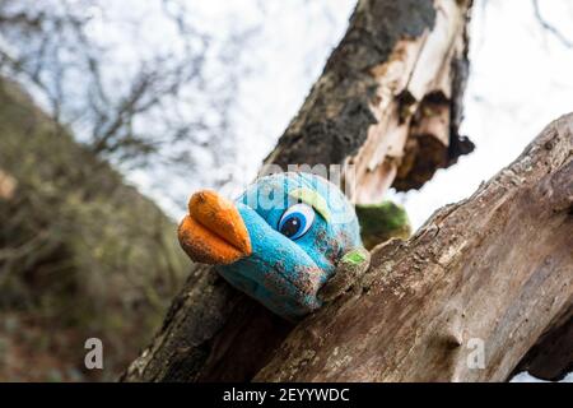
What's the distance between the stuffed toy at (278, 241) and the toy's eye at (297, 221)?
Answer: The direct distance between the stuffed toy at (278, 241) and the toy's eye at (297, 221) works out to 1.3 inches.
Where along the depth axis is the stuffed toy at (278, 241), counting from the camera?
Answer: Along the camera's viewing axis, the stuffed toy at (278, 241) is 26.3 inches out.
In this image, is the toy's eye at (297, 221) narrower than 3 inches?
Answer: yep
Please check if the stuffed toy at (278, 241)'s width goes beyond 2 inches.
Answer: yep
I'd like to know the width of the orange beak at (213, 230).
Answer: In reality, the orange beak at (213, 230) is 2.4 inches wide.
